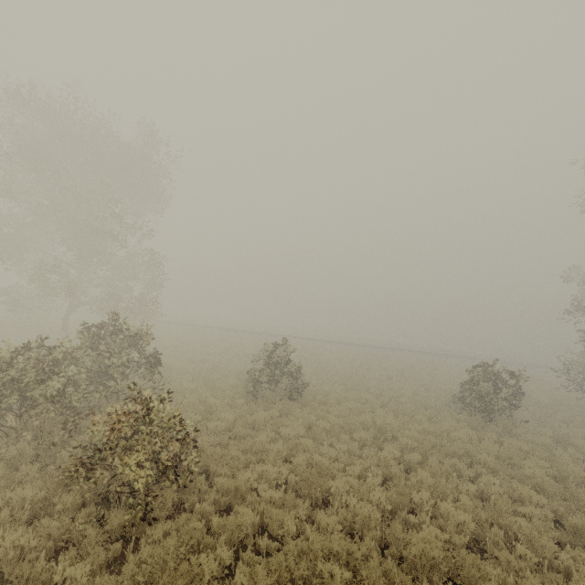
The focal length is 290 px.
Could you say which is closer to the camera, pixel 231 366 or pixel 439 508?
pixel 439 508

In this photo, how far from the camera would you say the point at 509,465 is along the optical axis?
9.99 m

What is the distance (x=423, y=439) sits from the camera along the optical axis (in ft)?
37.2

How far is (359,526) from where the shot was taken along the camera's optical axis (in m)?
6.43

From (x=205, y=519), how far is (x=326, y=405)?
29.7ft

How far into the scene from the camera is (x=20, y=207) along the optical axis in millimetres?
22328

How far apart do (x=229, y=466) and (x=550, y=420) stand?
703 inches

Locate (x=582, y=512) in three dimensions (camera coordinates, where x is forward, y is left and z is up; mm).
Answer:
(7965, -7903, -5986)

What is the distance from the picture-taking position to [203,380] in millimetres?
15594

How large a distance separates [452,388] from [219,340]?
21401mm

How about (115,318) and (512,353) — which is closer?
(115,318)

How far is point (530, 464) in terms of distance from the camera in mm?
9273

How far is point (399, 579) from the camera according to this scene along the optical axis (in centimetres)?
486

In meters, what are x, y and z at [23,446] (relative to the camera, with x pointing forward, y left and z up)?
(7.39, 6.80, -3.89)

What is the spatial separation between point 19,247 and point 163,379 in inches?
651

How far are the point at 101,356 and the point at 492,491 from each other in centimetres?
1266

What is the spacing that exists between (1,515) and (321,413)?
10.1 metres

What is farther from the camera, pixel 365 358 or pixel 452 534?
pixel 365 358

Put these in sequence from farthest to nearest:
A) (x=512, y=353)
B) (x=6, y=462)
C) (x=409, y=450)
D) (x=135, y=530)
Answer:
(x=512, y=353), (x=409, y=450), (x=6, y=462), (x=135, y=530)

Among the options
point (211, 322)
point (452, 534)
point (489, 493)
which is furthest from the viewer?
point (211, 322)

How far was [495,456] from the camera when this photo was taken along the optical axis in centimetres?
1057

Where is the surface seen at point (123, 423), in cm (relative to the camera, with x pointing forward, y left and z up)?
(556, 321, -249)

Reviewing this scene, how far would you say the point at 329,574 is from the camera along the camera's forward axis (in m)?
4.90
